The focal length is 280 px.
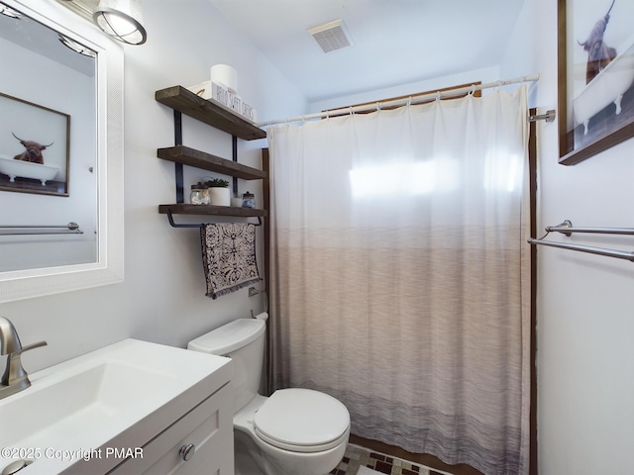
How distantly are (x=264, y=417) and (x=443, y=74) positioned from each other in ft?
8.26

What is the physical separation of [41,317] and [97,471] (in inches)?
22.5

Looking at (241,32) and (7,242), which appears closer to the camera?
(7,242)

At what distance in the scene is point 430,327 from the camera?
154cm

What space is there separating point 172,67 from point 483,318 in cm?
195

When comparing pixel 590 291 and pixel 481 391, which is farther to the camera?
pixel 481 391

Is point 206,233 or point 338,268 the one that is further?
point 338,268

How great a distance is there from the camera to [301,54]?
188 cm

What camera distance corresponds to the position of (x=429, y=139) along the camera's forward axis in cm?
152

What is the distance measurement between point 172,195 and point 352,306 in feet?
3.77

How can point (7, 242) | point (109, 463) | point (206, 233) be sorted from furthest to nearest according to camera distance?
1. point (206, 233)
2. point (7, 242)
3. point (109, 463)

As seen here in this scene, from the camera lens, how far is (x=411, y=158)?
1.55 meters

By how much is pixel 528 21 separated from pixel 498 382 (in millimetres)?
1831

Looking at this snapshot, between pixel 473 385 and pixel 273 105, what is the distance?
217 centimetres

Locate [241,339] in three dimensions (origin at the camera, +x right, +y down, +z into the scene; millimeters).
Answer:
(-370, 500, 1353)

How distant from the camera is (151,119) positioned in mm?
1184

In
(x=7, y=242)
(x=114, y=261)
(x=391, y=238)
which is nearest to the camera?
(x=7, y=242)

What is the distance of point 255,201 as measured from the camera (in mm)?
1818

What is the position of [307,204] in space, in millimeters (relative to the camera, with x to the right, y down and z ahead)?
(-61, -214, 1788)

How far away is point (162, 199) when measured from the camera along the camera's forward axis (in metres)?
1.23

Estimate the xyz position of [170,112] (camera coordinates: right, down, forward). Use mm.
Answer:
(-668, -573, 1269)

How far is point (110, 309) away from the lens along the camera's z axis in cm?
104

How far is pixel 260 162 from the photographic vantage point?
1.94m
